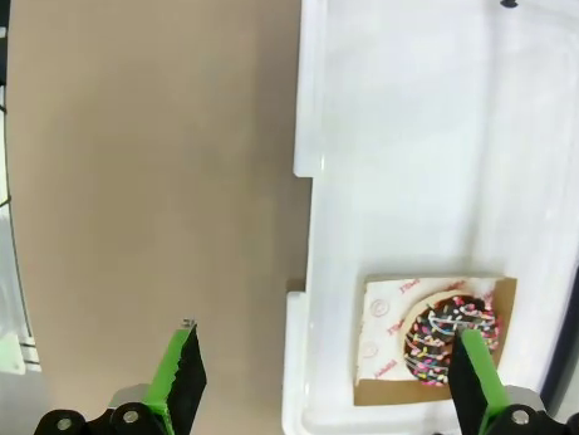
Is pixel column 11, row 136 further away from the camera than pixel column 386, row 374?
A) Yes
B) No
B
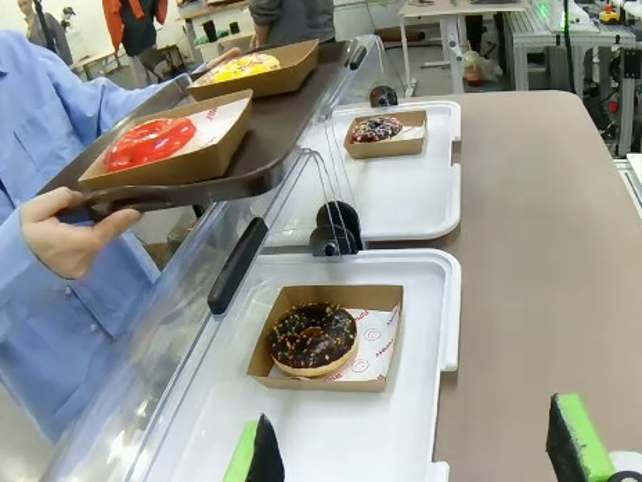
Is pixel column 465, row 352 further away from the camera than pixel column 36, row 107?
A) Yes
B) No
B
